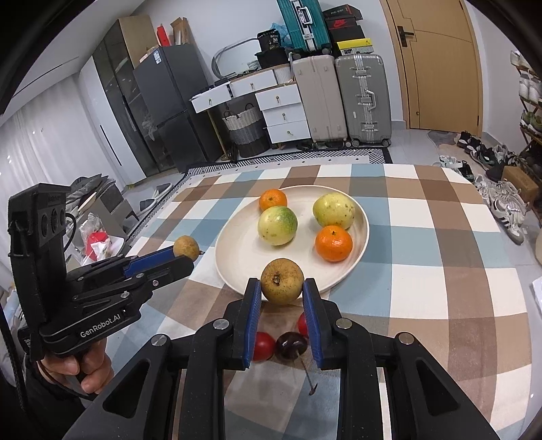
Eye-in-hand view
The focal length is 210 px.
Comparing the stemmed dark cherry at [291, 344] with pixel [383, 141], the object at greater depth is pixel [383, 141].
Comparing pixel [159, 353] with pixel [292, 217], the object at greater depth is pixel [292, 217].
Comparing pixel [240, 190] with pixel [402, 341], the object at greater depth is pixel [240, 190].
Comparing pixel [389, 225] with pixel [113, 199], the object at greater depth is pixel [113, 199].
